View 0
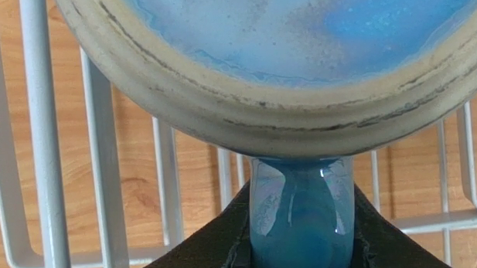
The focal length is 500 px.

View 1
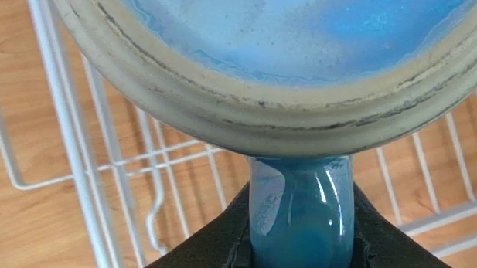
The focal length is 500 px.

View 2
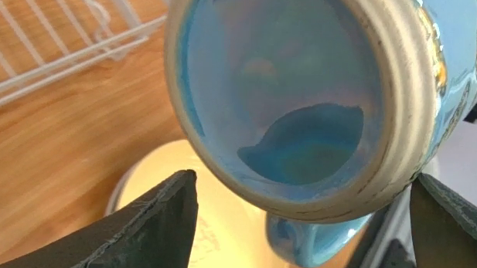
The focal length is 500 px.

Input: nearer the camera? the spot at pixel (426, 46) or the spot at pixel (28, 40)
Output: the spot at pixel (426, 46)
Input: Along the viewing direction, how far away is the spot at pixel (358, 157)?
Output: 11.5 centimetres
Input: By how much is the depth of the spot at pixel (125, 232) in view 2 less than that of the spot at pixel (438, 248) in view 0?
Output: 13.5 centimetres
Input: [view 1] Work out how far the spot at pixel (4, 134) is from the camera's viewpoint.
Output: 36.2 centimetres
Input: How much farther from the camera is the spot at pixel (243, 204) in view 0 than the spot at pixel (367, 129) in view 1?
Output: 4.0 centimetres
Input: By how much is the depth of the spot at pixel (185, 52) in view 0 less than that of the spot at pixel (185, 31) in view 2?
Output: 5.0 centimetres
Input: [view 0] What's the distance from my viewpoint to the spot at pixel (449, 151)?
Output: 22.7 centimetres
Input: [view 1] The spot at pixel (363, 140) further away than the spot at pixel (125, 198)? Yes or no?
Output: no
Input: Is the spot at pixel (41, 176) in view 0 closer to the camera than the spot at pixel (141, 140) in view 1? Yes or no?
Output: yes
